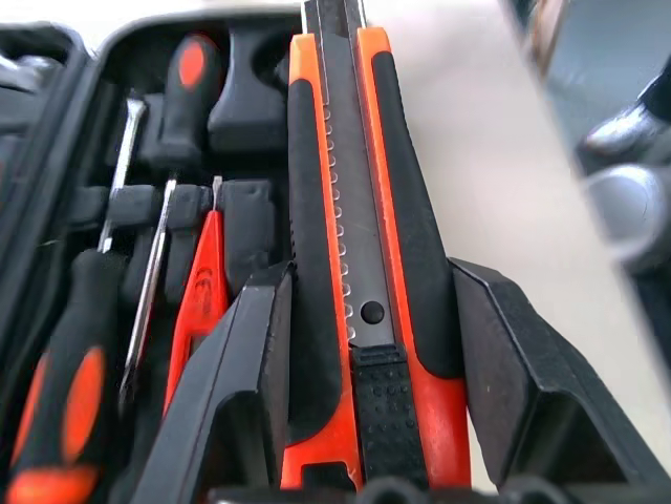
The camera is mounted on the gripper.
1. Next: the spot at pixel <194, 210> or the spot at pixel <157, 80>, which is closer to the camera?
spot at pixel <194, 210>
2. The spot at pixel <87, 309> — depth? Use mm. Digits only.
139
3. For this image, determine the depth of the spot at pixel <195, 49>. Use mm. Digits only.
196
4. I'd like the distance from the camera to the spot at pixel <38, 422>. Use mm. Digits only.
118
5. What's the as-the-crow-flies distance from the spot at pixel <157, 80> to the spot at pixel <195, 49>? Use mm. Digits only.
26
